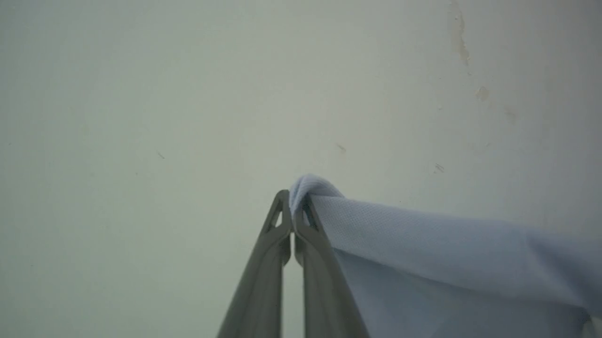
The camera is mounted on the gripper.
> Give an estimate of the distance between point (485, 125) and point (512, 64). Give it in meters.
0.075
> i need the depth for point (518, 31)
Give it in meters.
0.246
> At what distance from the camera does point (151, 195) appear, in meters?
0.249
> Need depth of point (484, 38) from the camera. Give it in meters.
0.247
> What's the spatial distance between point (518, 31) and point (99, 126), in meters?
0.470
